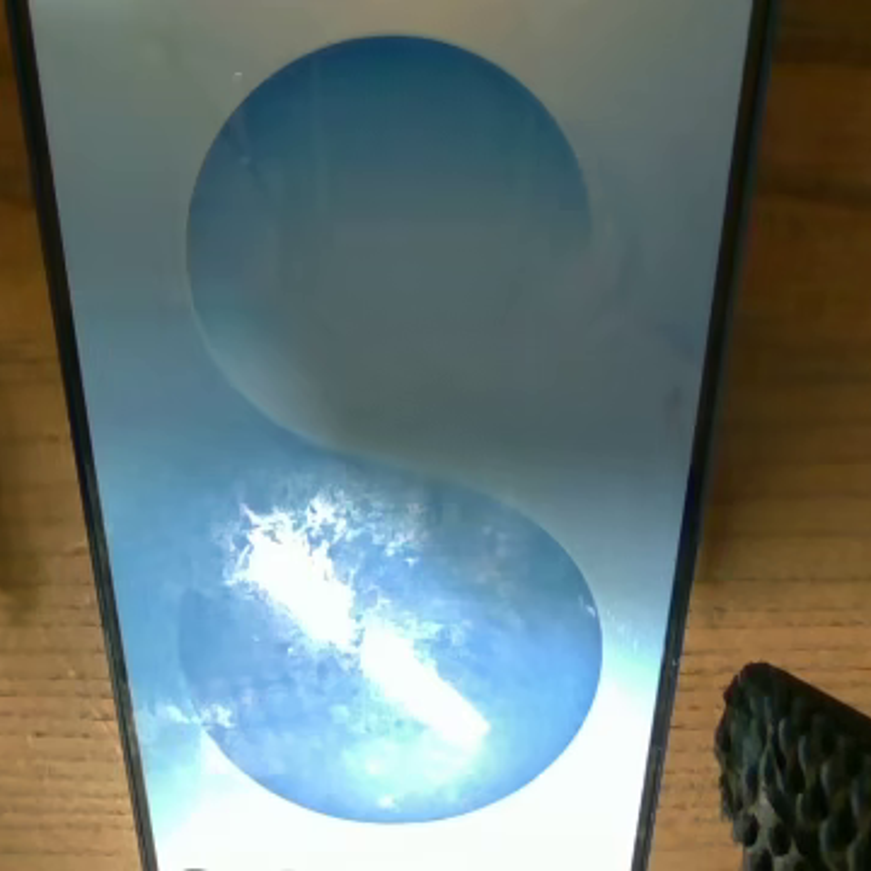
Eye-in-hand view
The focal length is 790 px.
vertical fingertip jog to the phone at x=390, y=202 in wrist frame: Up 5.8 cm.
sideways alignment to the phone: Right 0.5 cm.
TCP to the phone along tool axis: 1.5 cm.
